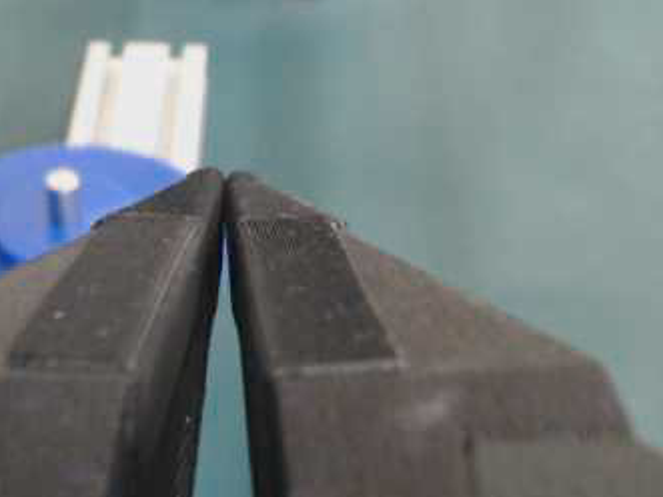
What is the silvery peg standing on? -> the blue round piece
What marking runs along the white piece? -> lengthwise grooves
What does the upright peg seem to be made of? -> It seems to be made of shiny metal.
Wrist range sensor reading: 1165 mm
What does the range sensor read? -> 1165 mm
Find the distance between the spot at x=645, y=271 and the camera. Roughly is fine. -> Close to 562 mm.
the spot near x=13, y=241 vs the spot at x=45, y=295, which is further away -> the spot near x=13, y=241
